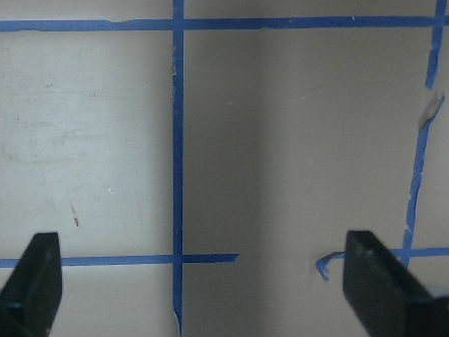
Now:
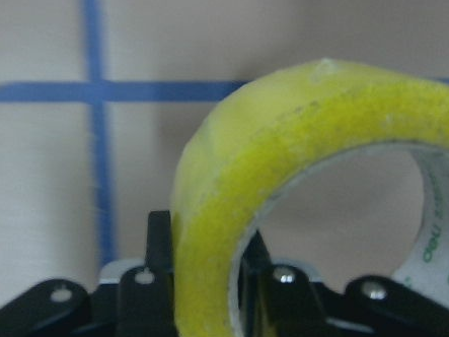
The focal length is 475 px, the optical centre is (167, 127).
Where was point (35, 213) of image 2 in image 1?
[142, 92]
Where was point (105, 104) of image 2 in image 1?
[182, 30]
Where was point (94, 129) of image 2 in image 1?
[175, 44]
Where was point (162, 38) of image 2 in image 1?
out of view
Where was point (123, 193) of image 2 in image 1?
[189, 80]
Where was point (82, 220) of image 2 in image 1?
[167, 95]
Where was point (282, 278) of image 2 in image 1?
on the gripper
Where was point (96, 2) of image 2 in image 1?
out of view
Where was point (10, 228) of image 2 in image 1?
[128, 101]
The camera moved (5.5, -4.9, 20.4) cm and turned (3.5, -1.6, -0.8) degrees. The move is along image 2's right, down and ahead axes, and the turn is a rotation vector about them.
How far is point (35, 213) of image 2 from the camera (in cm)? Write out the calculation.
In image 1: (142, 92)
Lens distortion: small
Corrected for the turn = (142, 92) rotated by (-3.5, 1.6, 0.8) degrees = (156, 121)
Disparity in x = 156 - 35 = 121 px
Pixels from centre = 156 - 167 = -11 px
Depth = (focal length · move right - pixels from centre · move ahead) / disparity = (475 · 5.5 - (-11) · 20.4) / 121 = (2612.5 - (-224.4)) / 121 = 2836.9 / 121 = 23.4 cm
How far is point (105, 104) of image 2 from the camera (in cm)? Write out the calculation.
In image 1: (182, 30)
Lens distortion: small
Corrected for the turn = (182, 30) rotated by (-3.5, 1.6, 0.8) degrees = (196, 60)
Disparity in x = 196 - 105 = 91 px
Pixels from centre = 196 - 167 = 29 px
Depth = (focal length · move right - pixels from centre · move ahead) / disparity = (475 · 5.5 - 29 · 20.4) / 91 = (2612.5 - 591.6) / 91 = 2020.9 / 91 = 22.2 cm
